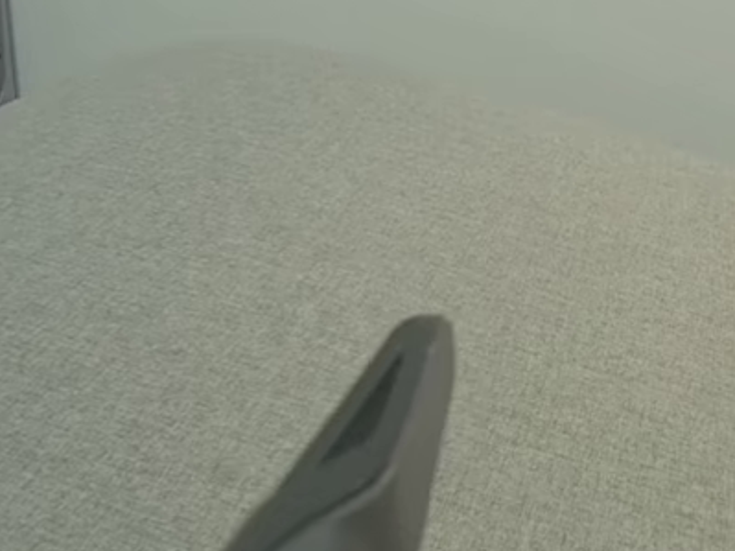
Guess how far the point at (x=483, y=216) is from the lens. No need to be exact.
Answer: 37 cm.
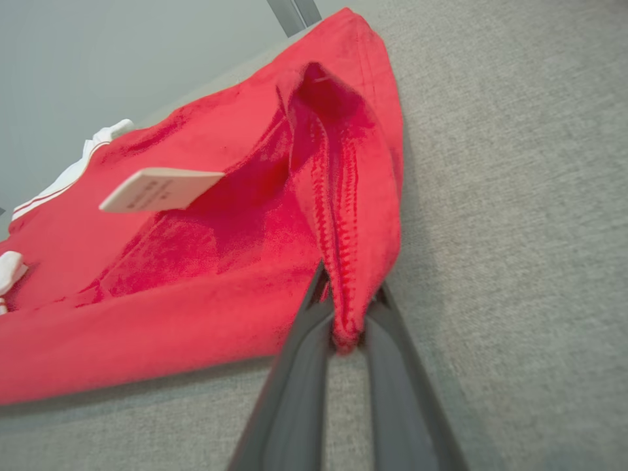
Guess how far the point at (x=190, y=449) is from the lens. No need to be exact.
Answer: 12 cm.
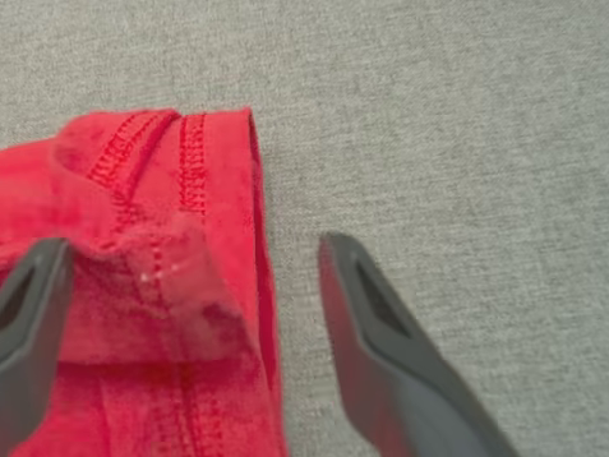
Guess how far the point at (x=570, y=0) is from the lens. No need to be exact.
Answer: 21 cm.
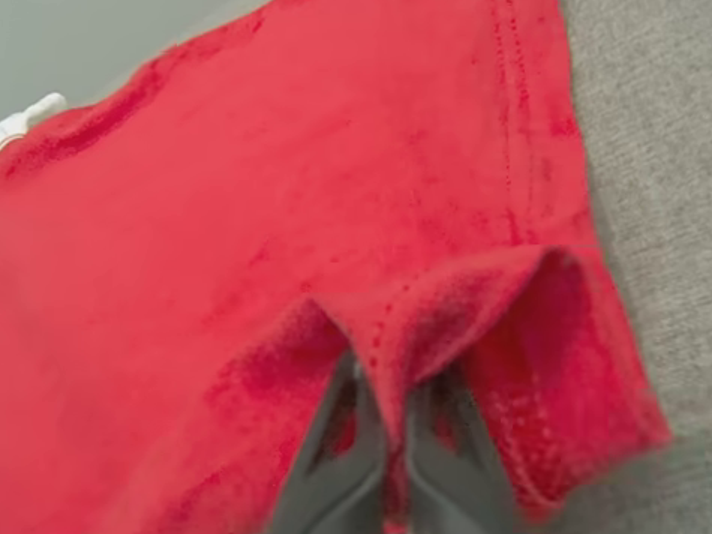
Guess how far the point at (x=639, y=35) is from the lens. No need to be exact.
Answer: 18 cm.
